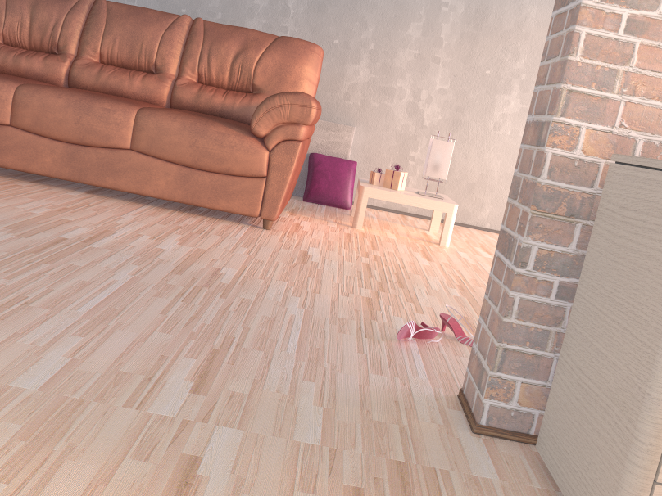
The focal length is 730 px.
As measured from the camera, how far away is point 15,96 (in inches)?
130

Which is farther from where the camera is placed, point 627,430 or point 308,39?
point 308,39

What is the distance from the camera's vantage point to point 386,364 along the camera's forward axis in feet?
5.99

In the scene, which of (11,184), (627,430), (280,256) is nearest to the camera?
(627,430)

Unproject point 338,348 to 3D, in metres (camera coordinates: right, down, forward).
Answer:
(0.02, 0.26, 1.88)

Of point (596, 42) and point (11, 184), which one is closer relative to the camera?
point (596, 42)

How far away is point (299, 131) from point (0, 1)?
1943mm

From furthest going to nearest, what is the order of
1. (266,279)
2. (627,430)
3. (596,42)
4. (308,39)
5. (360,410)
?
(308,39) > (266,279) > (360,410) > (596,42) > (627,430)

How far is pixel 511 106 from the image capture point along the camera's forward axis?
16.3 feet

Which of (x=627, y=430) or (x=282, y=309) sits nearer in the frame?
(x=627, y=430)

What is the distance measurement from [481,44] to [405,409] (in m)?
3.85

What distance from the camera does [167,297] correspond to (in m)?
2.02

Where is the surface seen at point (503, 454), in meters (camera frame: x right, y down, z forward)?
(0.34, 0.41, 1.43)

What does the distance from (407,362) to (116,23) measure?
9.51ft

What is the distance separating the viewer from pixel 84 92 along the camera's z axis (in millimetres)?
3426

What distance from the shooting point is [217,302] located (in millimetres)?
2071

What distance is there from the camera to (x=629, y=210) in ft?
4.00

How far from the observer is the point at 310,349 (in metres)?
1.82

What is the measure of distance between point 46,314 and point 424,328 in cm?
102

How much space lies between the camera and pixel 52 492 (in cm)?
101

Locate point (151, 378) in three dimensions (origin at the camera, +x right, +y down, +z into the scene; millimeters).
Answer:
(-359, 261, 1455)

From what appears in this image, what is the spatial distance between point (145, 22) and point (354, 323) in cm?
257

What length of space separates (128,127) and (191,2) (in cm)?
193
